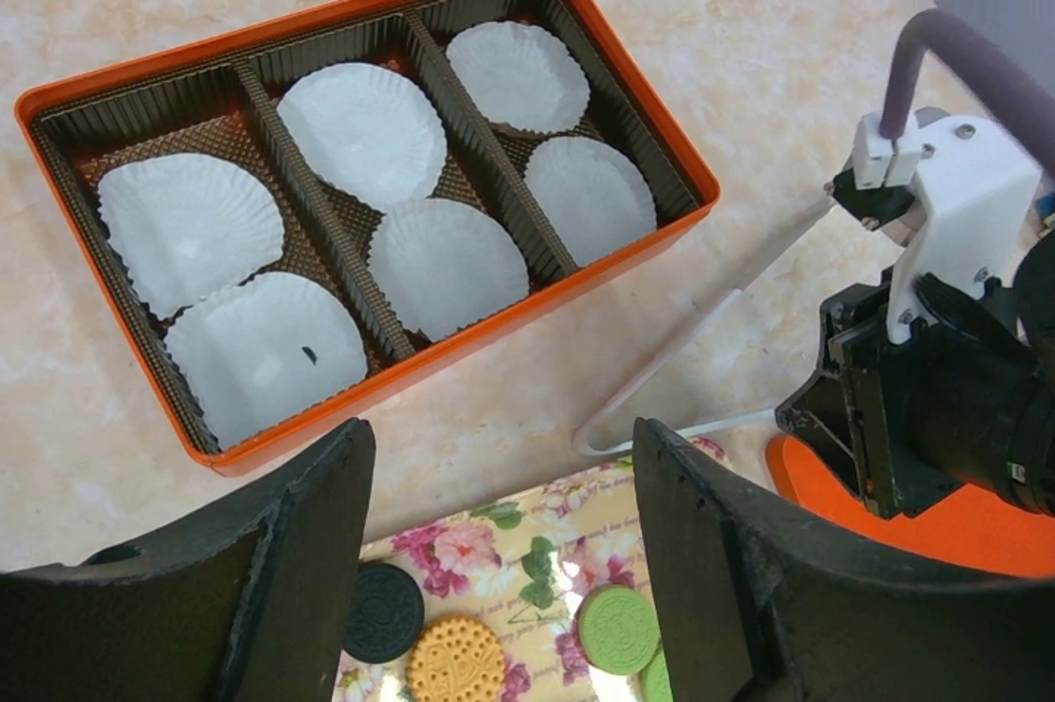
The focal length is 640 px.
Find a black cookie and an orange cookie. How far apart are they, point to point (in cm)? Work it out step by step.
Black cookie: pixel (388, 610), depth ~ 31.0 cm
Orange cookie: pixel (453, 674), depth ~ 30.9 cm
Difference across the image ~ 4.5 cm
Depth difference = 31.0 - 30.9 = 0.1 cm
Distance = sqrt(difference across the image**2 + depth difference**2) = sqrt(4.5**2 + 0.1**2) = 4.5 cm
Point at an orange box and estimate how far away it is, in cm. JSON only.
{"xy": [185, 99], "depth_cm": 34.6}
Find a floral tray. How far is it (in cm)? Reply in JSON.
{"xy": [506, 561], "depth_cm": 34.0}
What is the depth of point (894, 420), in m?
0.244
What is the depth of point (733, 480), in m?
0.104
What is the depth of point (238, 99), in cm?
36.3
